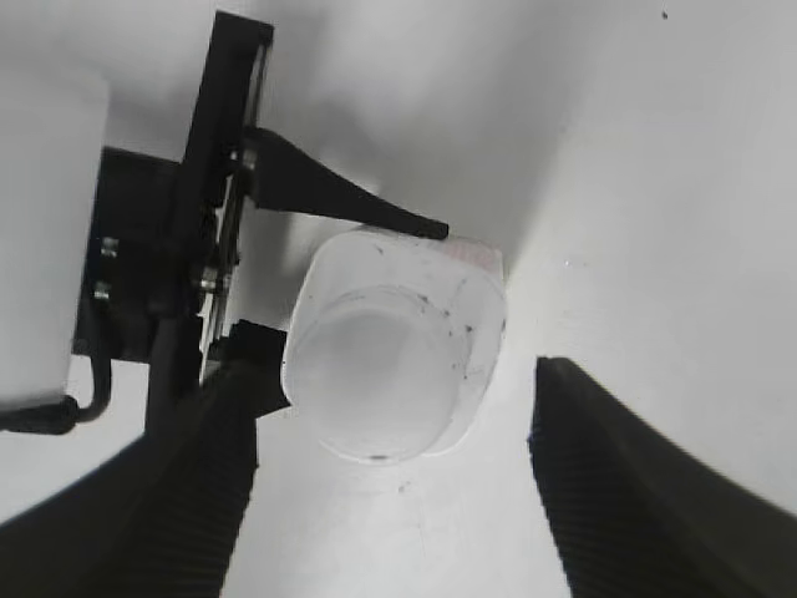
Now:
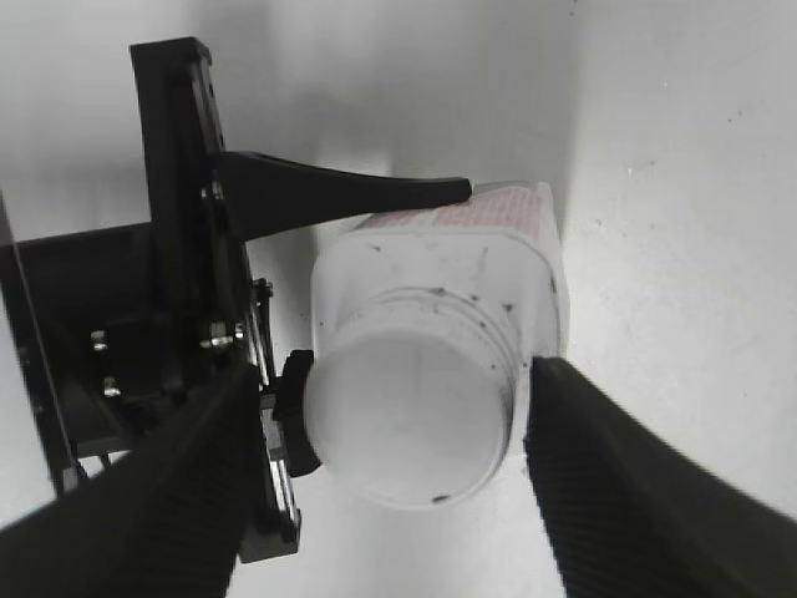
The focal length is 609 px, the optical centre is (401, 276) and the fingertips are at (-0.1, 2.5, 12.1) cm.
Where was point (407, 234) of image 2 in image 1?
[407, 248]
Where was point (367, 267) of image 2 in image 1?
[368, 263]
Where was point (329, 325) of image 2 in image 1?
[319, 300]
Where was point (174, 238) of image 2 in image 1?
[197, 184]
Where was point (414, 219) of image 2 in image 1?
[407, 240]
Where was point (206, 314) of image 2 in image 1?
[200, 258]
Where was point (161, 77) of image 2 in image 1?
[230, 46]
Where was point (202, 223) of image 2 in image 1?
[221, 180]
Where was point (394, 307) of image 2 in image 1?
[392, 297]
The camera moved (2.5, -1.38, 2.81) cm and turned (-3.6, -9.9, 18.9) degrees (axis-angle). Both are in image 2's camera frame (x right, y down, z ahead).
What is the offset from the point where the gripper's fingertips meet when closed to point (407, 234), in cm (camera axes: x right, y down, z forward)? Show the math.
Match in image 1: (407, 248)
Lens distortion: small
Corrected for the turn = (407, 248) rotated by (3.6, 9.9, -18.9) degrees = (496, 191)
Shift in x = 496 - 407 = 89 px
Pixels from centre = 496 - 401 = 95 px
Depth = (focal length × move right - pixels from centre × move ahead) / shift = (609 × 2.5 - 95 × 2.81) / 89 = (1522.5 - 266.95) / 89 = 1255.55 / 89 = 14.1 cm
Right of the camera = (x - centre x) × depth / focal length = (407 - 401) × 14.1 / 609 = 0.1 cm
Down from the camera = (y - centre y) × depth / focal length = (234 - 276) × 14.1 / 609 = -1.0 cm
Offset = (right, down, depth) - fingertips = (0.1, -1.0, 14.1) - (-0.1, 2.5, 12.1) = (0.2, -3.5, 2.0) cm
If I closed now, would that point be between the fingertips? no
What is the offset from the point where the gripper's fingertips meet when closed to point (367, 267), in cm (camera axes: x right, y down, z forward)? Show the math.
Match in image 1: (368, 263)
Lens distortion: small
Corrected for the turn = (368, 263) rotated by (3.6, 9.9, -18.9) degrees = (463, 219)
Shift in x = 463 - 367 = 96 px
Pixels from centre = 463 - 401 = 62 px
Depth = (focal length × move right - pixels from centre × move ahead) / shift = (609 × 2.5 - 62 × 2.81) / 96 = (1522.5 - 174.22) / 96 = 1348.28 / 96 = 14.0 cm
Right of the camera = (x - centre x) × depth / focal length = (367 - 401) × 14.0 / 609 = -0.8 cm
Down from the camera = (y - centre y) × depth / focal length = (267 - 276) × 14.0 / 609 = -0.2 cm
Offset = (right, down, depth) - fingertips = (-0.8, -0.2, 14.0) - (-0.1, 2.5, 12.1) = (-0.7, -2.7, 1.9) cm
If I closed now, would that point be between the fingertips? no
